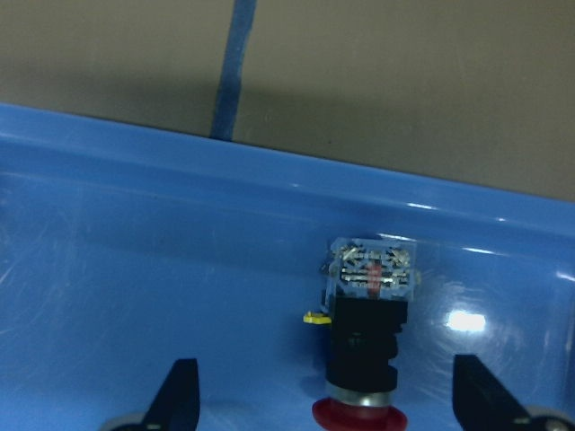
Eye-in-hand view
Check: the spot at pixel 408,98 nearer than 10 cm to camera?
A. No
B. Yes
A
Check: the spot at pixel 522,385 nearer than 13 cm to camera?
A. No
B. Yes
A
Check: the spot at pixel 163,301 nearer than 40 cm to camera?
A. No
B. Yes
B
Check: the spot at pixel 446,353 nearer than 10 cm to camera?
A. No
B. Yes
A
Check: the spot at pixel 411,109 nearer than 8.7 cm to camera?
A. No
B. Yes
A
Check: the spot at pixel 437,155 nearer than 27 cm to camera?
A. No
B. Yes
B
